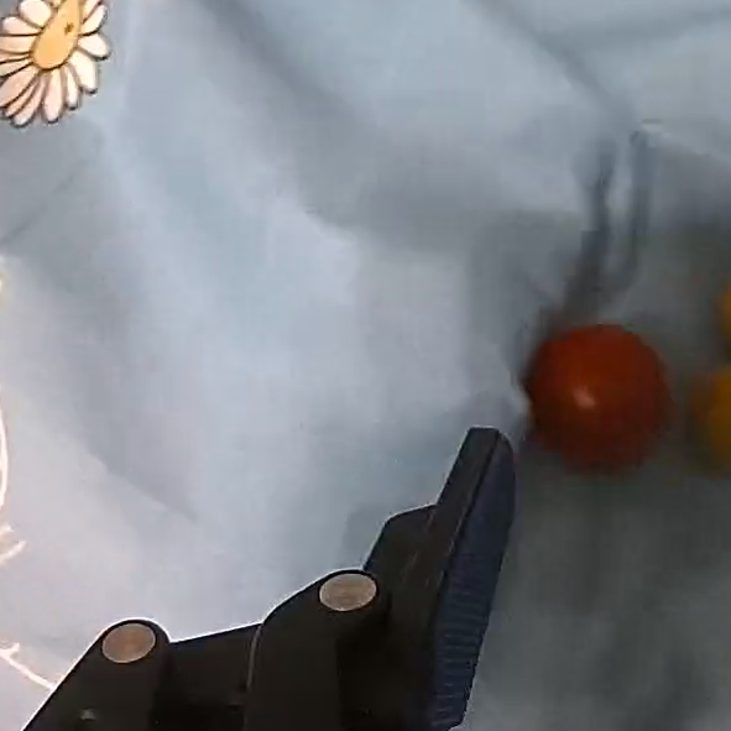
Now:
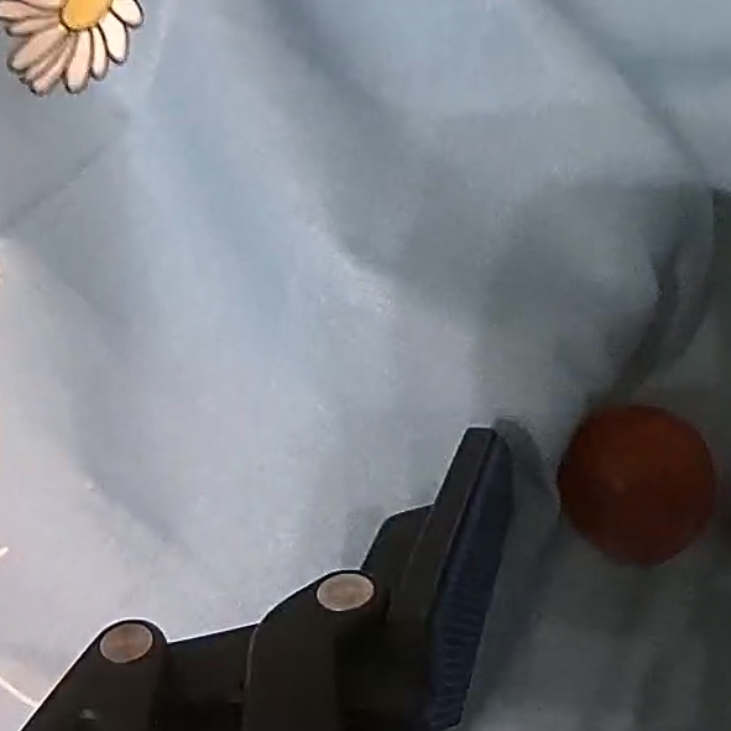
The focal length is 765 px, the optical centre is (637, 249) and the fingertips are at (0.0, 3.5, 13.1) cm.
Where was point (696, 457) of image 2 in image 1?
[650, 369]
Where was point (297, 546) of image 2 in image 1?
[300, 497]
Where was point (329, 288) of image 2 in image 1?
[307, 267]
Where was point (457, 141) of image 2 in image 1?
[404, 124]
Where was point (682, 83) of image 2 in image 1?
[601, 52]
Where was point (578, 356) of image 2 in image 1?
[534, 292]
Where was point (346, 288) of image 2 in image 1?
[323, 265]
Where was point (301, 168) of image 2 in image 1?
[269, 165]
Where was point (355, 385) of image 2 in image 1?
[339, 347]
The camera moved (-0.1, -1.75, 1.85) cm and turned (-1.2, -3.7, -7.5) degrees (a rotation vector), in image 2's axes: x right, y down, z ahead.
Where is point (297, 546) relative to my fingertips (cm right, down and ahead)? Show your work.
In image 1: (300, 497)
Lens distortion: too large to triangulate
Estimated depth ~ 12.7 cm
Right of the camera ~ -6.4 cm
Down from the camera ~ 5.6 cm
From the fingertips = (right, down, depth) - fingertips = (-6.4, 5.6, 12.7) - (0.0, 3.5, 13.1) = (-6.4, 2.1, -0.4) cm
Between the fingers? no
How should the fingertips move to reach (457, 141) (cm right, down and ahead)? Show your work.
In image 1: (404, 124)
Lens distortion: too large to triangulate
Estimated depth ~ 15.6 cm
Right of the camera ~ -3.8 cm
Down from the camera ~ -2.3 cm
From the fingertips = (right, down, depth) - fingertips = (-3.8, -2.3, 15.6) - (0.0, 3.5, 13.1) = (-3.8, -5.8, 2.5) cm
Between the fingers? no
